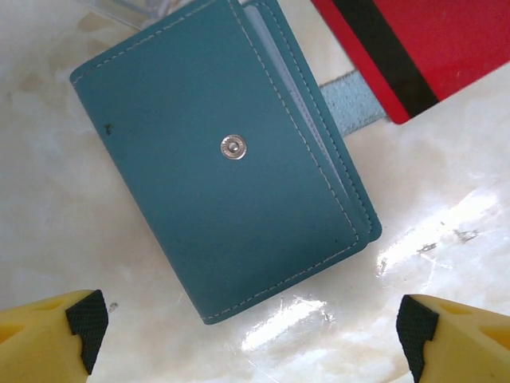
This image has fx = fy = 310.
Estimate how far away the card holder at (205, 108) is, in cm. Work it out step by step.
Actual size ~ 10.4 cm
Edge pixels: (163, 20), (297, 283)
Size in the image = sqrt((297 - 163)**2 + (283 - 20)**2) = 295 px
Depth = focal length * actual size / size in the image = 310 * 10.4 / 295 = 10.9 cm
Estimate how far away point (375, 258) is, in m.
0.129
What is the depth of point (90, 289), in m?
0.138
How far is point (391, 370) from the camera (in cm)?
13.3
